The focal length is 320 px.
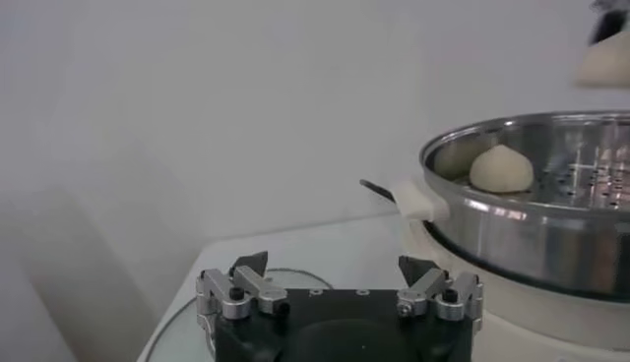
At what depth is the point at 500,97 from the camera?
1.928 feet

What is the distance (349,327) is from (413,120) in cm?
52.3

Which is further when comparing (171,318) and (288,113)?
(288,113)

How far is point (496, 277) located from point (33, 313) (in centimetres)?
74.7

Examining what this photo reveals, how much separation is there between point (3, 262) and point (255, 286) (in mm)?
658

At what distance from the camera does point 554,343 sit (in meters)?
0.27

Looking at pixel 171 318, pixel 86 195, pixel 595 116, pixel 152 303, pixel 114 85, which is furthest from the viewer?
pixel 152 303

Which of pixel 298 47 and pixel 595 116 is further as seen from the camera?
pixel 298 47

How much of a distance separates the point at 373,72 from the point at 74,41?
0.52m

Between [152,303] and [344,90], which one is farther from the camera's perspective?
[152,303]

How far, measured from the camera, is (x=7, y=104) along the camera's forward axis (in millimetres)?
585

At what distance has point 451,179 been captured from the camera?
43.5 cm

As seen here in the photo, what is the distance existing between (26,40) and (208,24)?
313mm

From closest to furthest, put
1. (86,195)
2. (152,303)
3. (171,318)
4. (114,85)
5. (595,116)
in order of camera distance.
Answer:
(595,116) < (171,318) < (114,85) < (86,195) < (152,303)

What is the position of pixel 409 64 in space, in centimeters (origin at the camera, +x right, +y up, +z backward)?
(16.3, 20.6, -56.4)

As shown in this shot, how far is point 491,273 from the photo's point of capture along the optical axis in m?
0.27

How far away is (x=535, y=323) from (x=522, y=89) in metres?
0.47

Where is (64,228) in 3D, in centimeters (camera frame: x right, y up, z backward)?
(-53.4, -9.7, -67.8)

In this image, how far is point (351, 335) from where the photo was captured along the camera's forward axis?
0.13m

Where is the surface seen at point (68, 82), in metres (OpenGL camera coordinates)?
(-0.444, 0.179, -0.572)

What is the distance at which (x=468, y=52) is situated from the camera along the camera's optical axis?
22.01 inches

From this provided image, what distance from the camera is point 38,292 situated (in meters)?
0.74

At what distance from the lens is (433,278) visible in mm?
172
